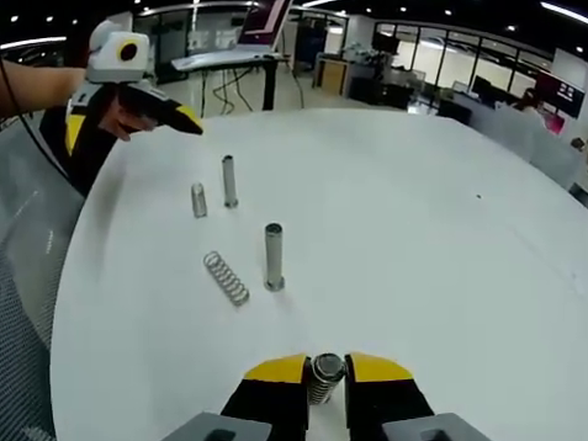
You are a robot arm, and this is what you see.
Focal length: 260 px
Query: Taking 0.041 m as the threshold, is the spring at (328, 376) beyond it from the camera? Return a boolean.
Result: True
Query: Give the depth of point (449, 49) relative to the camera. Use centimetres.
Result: Roughly 372.9 cm.
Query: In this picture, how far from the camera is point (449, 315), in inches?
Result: Roughly 7.1 in.
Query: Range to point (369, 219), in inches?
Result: Roughly 11.2 in.
